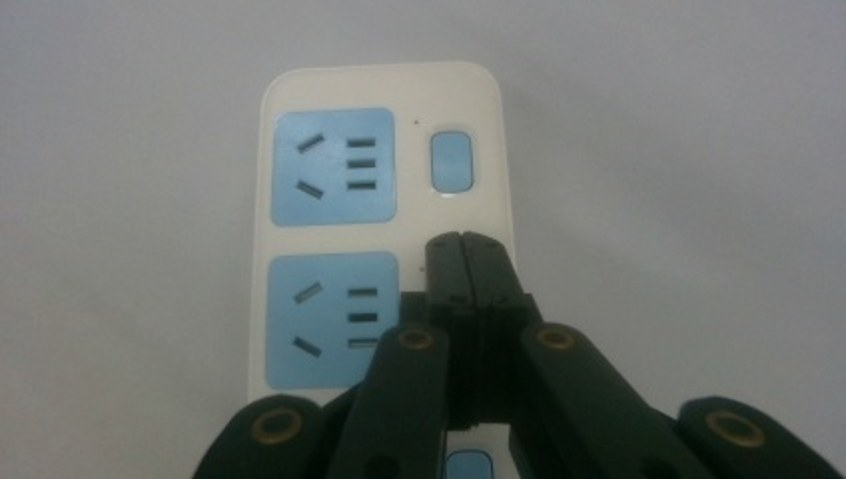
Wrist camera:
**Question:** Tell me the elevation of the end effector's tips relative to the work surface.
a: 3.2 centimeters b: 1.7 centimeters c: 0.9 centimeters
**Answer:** a: 3.2 centimeters

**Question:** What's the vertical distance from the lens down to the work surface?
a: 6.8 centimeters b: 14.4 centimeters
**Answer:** b: 14.4 centimeters

